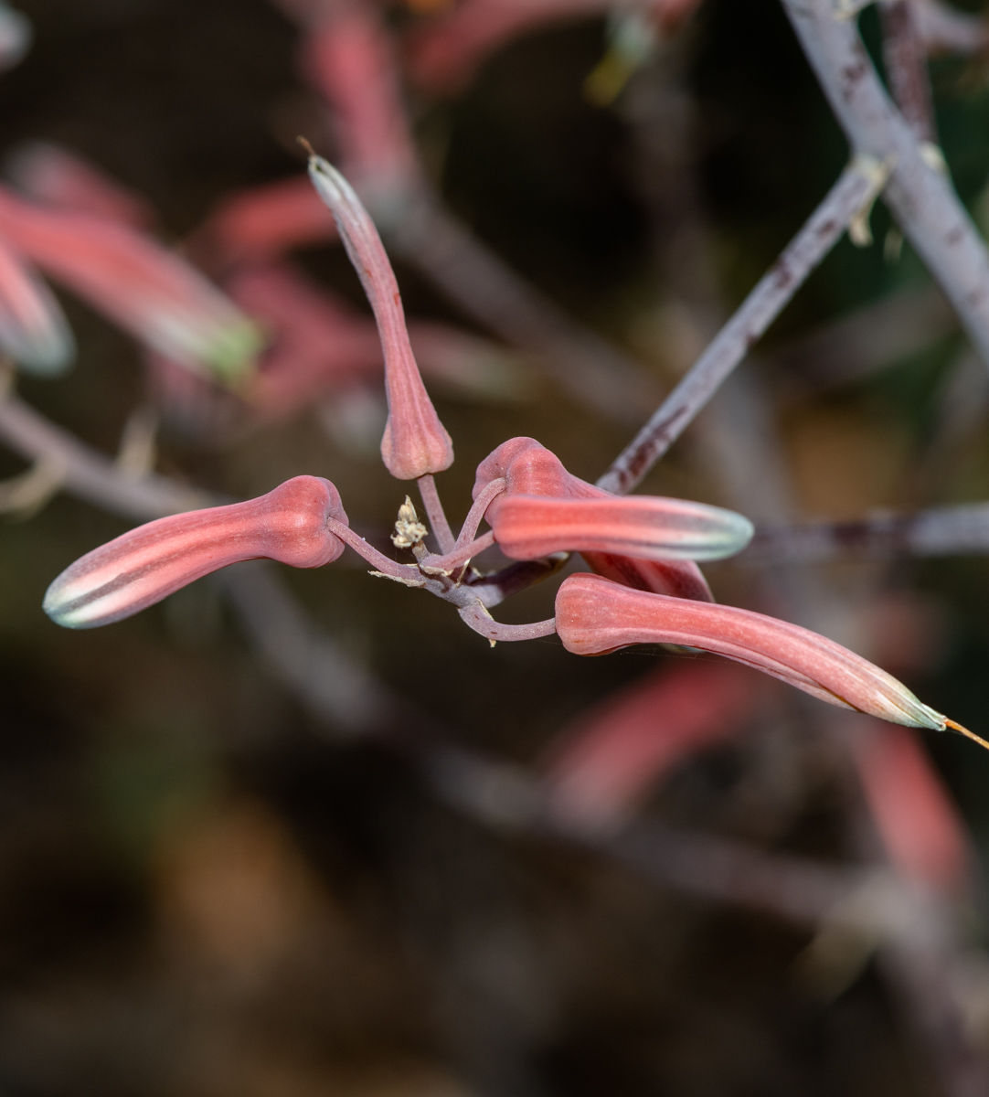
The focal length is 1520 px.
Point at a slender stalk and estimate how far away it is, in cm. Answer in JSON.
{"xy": [746, 324], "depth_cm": 12.3}
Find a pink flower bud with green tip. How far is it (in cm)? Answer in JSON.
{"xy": [401, 371], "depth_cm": 10.8}
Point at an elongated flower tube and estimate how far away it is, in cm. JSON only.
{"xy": [734, 640], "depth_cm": 10.4}
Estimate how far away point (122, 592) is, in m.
0.107
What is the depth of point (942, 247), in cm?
13.2
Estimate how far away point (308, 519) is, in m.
0.107
